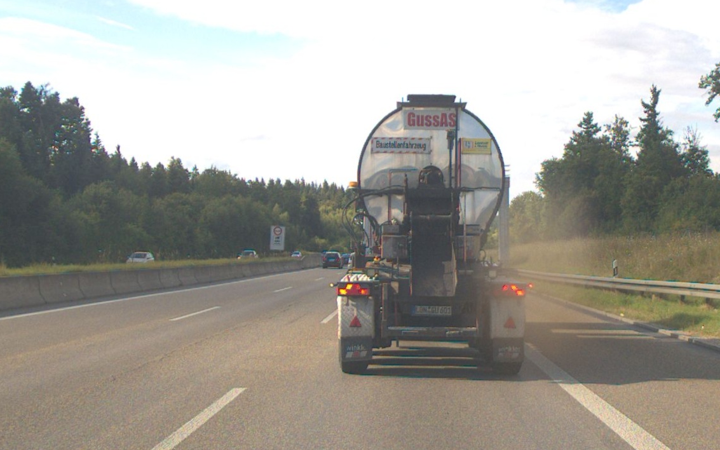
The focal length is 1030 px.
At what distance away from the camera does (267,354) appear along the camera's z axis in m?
15.8

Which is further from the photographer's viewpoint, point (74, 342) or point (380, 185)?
point (74, 342)

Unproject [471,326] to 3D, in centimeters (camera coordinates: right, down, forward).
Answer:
(143, 123, 1303)

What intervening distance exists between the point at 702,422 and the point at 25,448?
234 inches

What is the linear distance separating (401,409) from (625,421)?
2.20m

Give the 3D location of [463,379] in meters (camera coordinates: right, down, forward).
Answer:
(1.29, 1.83, 12.65)

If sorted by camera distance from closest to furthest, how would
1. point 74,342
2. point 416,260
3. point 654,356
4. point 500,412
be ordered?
point 500,412, point 416,260, point 654,356, point 74,342

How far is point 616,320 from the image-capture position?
24.7 m

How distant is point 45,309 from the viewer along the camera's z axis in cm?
2722

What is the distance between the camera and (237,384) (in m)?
12.3

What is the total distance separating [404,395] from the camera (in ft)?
36.5

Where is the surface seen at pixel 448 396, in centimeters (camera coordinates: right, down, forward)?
(97, 178, 1108)

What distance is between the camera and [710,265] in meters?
35.6

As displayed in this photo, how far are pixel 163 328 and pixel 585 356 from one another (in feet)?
29.9

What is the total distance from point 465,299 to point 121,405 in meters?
4.56

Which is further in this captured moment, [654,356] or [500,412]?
[654,356]

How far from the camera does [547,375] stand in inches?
515

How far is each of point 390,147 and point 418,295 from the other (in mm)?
2080

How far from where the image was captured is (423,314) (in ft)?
42.7

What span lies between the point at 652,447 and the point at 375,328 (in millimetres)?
5332

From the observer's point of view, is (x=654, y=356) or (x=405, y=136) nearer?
(x=405, y=136)

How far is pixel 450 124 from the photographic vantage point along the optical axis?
13.7 metres

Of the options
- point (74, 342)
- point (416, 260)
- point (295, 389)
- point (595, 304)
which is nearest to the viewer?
point (295, 389)
